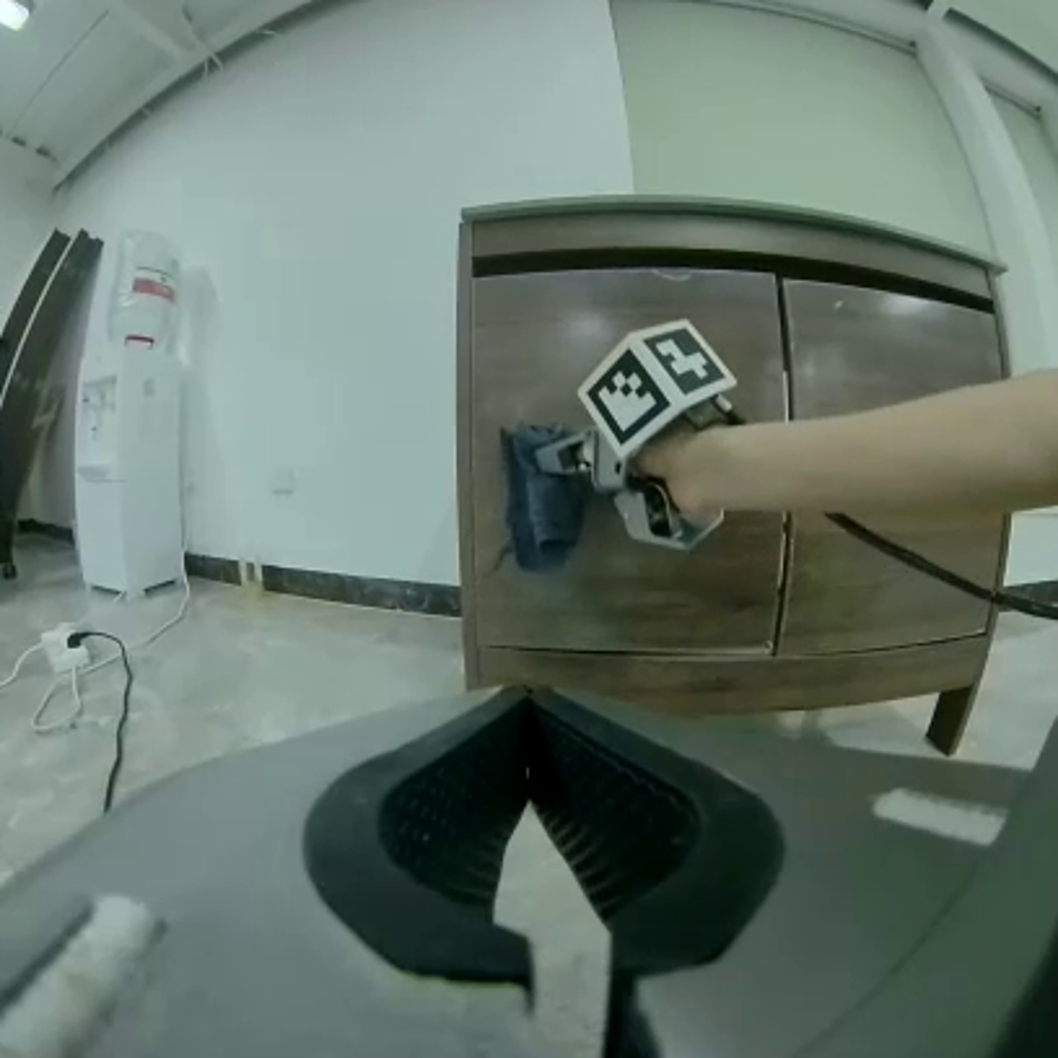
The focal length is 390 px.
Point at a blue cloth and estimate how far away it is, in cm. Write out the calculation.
Location: (545, 506)
Endpoints: (542, 425), (551, 570)
Span in pixels = sqrt((551 - 542)**2 + (570 - 425)**2) = 145 px
Real span ~ 15.6 cm
Depth = focal length * real span / span in pixels = 390 * 15.6 / 145 = 42.0 cm
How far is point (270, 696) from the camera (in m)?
0.61
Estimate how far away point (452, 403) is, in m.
0.99
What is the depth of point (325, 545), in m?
1.10
